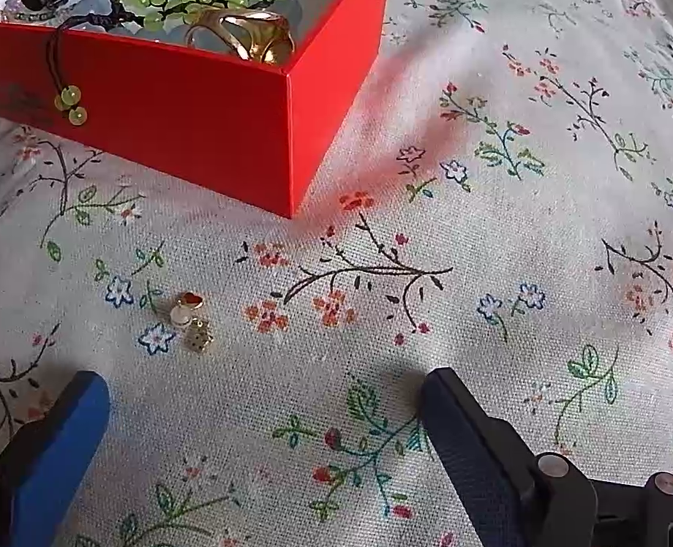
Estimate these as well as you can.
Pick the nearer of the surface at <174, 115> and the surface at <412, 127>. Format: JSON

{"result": "surface at <174, 115>"}

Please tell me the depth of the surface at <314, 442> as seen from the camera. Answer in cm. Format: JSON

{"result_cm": 10.5}

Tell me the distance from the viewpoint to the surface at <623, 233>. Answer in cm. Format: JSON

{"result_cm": 14.2}

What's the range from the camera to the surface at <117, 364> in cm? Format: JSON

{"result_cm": 10.9}

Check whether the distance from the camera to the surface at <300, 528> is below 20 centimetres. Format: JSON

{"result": true}

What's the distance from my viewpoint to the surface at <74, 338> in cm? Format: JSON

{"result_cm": 11.0}

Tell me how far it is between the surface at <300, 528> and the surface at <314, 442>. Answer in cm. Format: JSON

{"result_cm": 2.2}

